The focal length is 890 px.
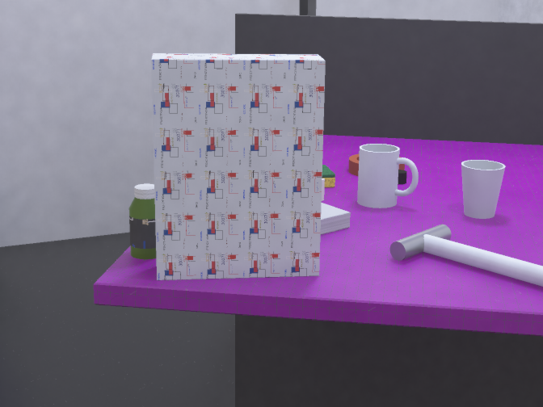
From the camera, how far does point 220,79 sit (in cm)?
105.5

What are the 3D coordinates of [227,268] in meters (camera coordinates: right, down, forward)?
(-0.055, 0.082, 1.123)

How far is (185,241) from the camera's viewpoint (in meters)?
1.108

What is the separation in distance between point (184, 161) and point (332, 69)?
0.921 m

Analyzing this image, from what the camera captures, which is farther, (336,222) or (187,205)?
(336,222)

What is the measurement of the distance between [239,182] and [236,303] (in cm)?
14.8

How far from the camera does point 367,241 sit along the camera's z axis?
1272 millimetres

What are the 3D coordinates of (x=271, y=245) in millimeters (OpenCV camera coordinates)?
(1, 53, 1121)

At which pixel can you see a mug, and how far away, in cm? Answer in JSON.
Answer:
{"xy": [381, 175], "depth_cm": 142.0}

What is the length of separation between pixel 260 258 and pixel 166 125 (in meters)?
0.206

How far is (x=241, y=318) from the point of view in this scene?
213.6 centimetres

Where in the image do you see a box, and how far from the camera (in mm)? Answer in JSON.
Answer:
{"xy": [237, 165], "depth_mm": 1087}

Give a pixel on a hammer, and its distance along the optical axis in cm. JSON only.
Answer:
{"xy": [501, 265], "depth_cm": 113.5}

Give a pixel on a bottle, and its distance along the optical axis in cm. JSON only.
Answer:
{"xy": [143, 223], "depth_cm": 117.8}

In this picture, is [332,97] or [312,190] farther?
[332,97]

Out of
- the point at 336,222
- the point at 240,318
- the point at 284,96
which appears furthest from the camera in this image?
the point at 240,318

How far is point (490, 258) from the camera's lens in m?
1.147

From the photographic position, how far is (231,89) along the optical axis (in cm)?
106.0

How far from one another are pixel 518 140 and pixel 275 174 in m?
0.982

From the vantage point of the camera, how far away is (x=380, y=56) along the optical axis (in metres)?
1.912

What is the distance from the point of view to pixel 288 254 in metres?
1.126
